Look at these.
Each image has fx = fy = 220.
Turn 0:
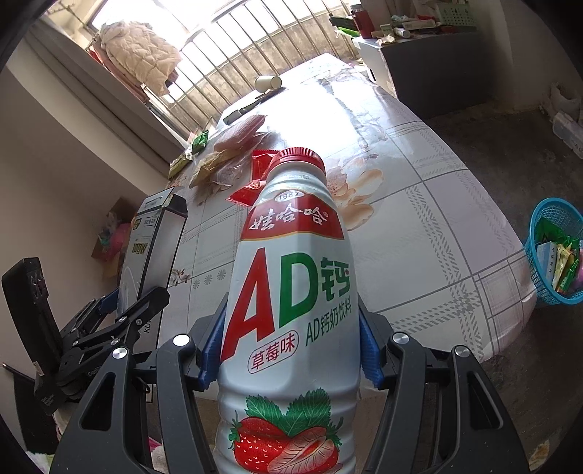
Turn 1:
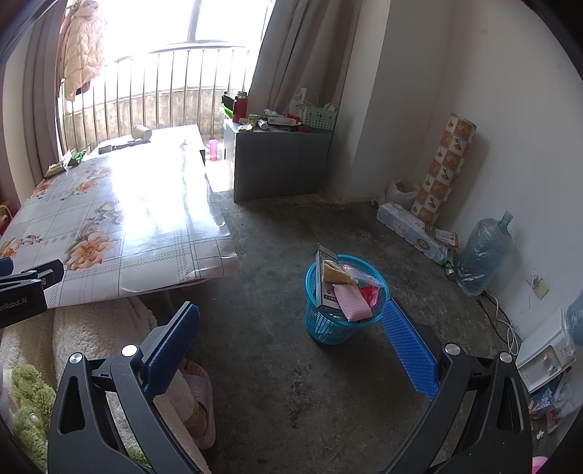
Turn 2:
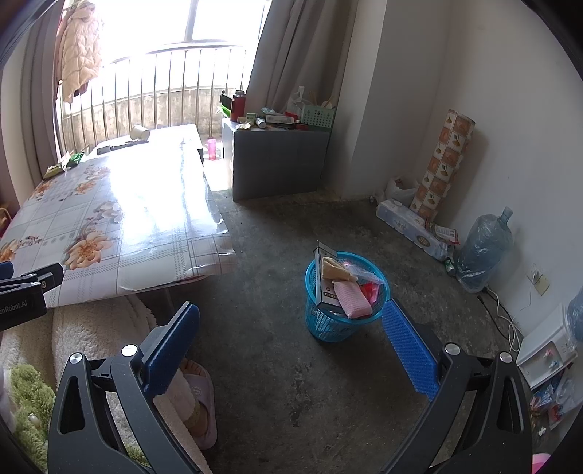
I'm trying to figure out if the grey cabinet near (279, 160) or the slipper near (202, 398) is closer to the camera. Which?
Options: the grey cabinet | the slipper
the slipper
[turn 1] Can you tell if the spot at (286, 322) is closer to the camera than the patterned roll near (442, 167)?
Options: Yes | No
Yes
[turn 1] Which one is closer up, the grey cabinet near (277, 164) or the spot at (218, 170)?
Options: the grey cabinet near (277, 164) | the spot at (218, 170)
the grey cabinet near (277, 164)
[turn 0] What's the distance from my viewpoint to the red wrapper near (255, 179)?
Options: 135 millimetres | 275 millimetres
275 millimetres
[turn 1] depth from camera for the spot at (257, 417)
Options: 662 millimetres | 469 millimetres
469 millimetres
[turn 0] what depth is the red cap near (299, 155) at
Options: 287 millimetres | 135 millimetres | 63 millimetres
135 millimetres
